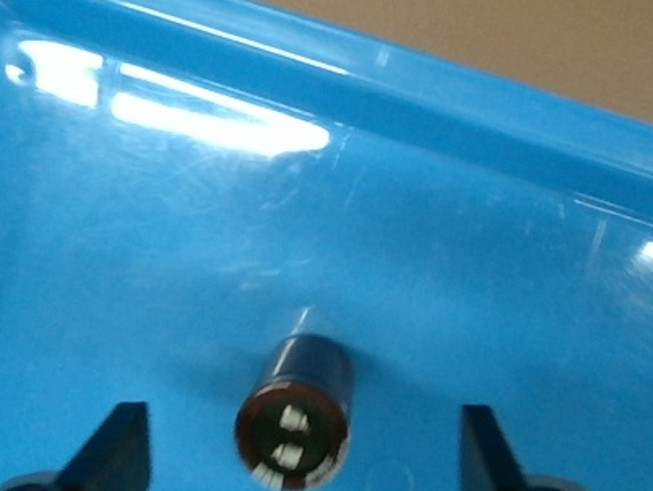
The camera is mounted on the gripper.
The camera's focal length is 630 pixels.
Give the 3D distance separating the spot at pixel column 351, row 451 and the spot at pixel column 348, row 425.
roughly 5.4 cm
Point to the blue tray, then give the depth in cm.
column 307, row 57, 17.0 cm
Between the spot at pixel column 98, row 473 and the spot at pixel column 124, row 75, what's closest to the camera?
the spot at pixel column 98, row 473
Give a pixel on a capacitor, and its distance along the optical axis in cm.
column 293, row 413, 16.4 cm
